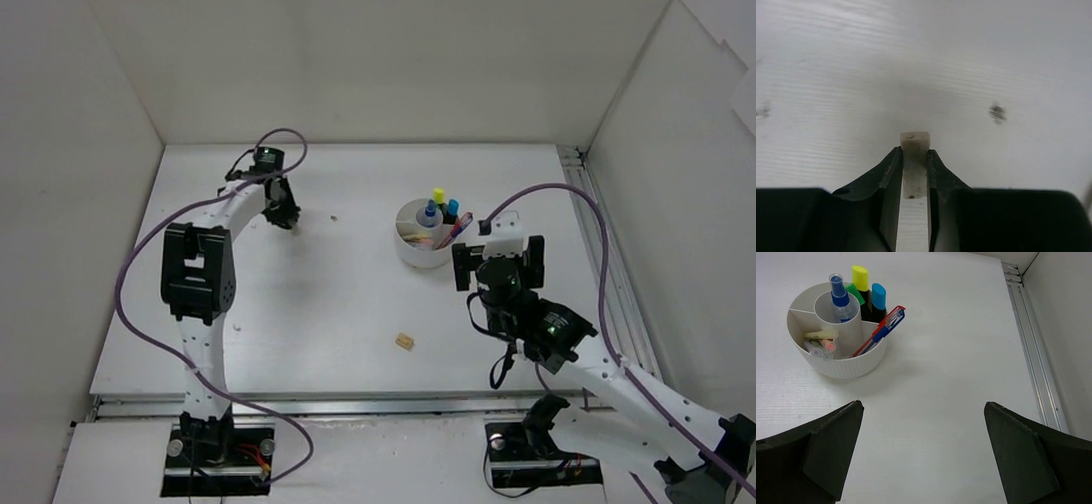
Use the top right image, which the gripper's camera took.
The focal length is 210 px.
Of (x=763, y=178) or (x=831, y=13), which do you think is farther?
(x=763, y=178)

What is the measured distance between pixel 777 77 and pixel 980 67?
0.504 feet

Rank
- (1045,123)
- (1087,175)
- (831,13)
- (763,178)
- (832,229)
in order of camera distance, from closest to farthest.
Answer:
(832,229) → (831,13) → (763,178) → (1045,123) → (1087,175)

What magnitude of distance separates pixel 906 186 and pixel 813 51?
115 millimetres

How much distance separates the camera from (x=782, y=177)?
0.543 feet

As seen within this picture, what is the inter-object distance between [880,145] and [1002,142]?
0.118m

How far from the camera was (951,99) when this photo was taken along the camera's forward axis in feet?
0.578

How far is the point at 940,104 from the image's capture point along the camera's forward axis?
0.175 m

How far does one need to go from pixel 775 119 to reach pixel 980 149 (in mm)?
174

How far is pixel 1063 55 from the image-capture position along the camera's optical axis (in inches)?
7.33

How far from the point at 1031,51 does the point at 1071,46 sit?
4.1cm

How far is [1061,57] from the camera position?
0.186 meters

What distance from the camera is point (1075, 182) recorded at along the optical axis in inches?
9.64

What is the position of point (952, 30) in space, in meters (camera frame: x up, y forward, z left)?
(0.073, 0.158, -0.022)

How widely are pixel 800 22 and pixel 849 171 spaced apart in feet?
0.382

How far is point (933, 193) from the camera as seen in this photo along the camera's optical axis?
74 mm

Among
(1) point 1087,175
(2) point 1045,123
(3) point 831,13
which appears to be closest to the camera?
(3) point 831,13

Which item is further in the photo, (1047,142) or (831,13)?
(1047,142)

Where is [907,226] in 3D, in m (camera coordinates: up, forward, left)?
(-0.104, 0.211, 0.016)

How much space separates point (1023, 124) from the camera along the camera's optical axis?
201 mm

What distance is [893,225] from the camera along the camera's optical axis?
0.094 meters

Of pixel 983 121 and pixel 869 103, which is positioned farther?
pixel 983 121

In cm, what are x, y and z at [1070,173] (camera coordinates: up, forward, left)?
(-5.6, 23.8, -17.0)
